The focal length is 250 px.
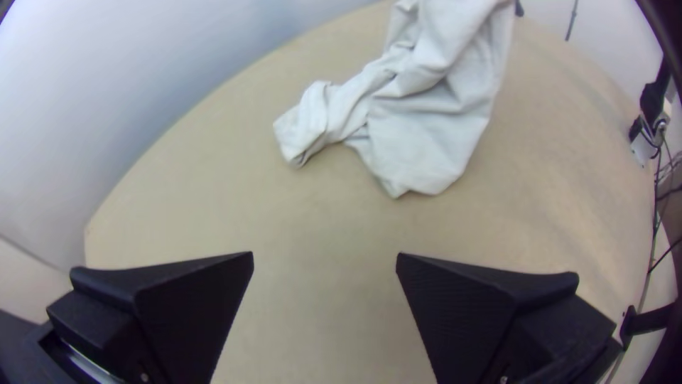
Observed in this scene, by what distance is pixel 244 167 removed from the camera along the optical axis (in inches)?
11.36

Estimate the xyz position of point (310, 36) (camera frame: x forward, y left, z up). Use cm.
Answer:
(41.7, 2.6, 32.2)

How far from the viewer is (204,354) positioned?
0.202ft

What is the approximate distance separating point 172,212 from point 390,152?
282 mm

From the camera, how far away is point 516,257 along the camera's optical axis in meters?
0.172

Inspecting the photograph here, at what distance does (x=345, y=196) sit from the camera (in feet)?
0.791

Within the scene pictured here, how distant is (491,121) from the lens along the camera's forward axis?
0.242 metres

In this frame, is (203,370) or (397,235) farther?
(397,235)

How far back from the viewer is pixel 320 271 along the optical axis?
213 millimetres

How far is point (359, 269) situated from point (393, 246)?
0.036 m

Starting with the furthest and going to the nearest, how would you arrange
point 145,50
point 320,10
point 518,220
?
point 320,10 → point 145,50 → point 518,220

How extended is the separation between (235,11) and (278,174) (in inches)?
16.67

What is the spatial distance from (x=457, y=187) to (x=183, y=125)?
1.402 feet

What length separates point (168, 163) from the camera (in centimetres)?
33.4

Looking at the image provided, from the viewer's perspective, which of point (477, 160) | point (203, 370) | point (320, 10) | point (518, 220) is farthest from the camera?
point (320, 10)

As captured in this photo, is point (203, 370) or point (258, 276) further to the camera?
point (258, 276)

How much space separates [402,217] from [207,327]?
19.0cm

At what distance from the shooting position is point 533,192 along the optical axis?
7.57 inches

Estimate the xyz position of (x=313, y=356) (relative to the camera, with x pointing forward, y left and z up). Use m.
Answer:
(0.179, 0.009, -0.137)

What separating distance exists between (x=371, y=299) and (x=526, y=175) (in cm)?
21.5

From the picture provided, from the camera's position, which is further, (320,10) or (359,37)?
(320,10)

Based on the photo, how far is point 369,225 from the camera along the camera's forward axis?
222 mm

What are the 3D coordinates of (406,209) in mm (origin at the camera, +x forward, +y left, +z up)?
(221, -78, -12)
